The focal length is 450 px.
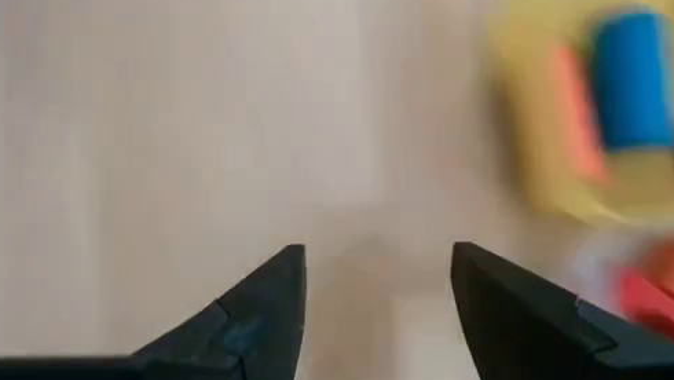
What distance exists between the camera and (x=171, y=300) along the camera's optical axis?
21.3 cm

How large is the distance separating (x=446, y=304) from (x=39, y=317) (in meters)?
0.195

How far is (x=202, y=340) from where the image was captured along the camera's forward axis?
61mm

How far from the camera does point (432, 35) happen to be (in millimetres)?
230

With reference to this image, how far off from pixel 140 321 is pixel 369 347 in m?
0.109

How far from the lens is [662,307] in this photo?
0.178 m

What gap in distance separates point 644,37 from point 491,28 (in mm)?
67

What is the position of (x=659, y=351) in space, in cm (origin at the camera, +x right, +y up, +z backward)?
(4.4, -2.2, -6.0)

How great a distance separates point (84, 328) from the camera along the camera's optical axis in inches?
8.31

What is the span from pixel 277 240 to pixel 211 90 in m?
0.083

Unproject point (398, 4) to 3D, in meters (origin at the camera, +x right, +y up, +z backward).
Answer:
(0.031, 0.095, -0.233)

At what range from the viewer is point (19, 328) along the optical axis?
211 mm

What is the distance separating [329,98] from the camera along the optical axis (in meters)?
0.226

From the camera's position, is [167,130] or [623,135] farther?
[167,130]

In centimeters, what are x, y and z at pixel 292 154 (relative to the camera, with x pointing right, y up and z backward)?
(-2.2, 1.7, -22.2)

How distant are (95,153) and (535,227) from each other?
219 mm

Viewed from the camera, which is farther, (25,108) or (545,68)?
(25,108)

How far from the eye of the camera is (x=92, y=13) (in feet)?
0.765

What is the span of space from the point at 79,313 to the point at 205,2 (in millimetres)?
167

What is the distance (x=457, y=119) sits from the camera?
22.4cm
